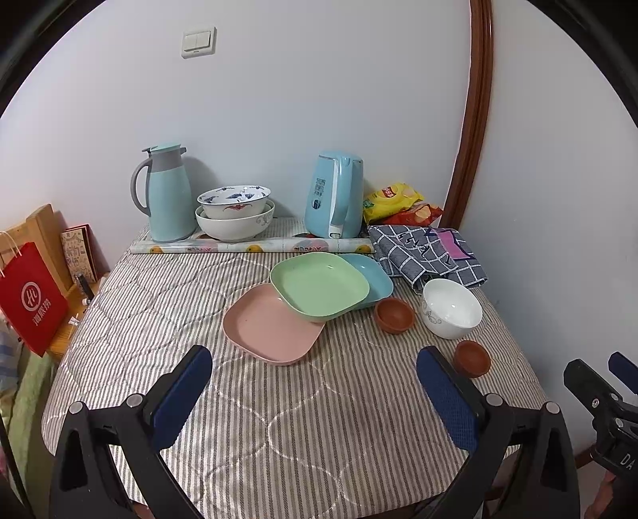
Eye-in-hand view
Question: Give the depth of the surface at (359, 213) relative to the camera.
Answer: 23.2 inches

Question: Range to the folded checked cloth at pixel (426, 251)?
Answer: 20.9 inches

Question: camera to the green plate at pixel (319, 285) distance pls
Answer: 16.5 inches

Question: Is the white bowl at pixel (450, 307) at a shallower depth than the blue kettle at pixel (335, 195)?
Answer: Yes

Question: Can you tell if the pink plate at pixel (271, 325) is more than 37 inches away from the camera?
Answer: No

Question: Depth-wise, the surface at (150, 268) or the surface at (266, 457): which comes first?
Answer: The surface at (266, 457)

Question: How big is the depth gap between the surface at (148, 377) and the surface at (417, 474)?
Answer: 2.7 inches

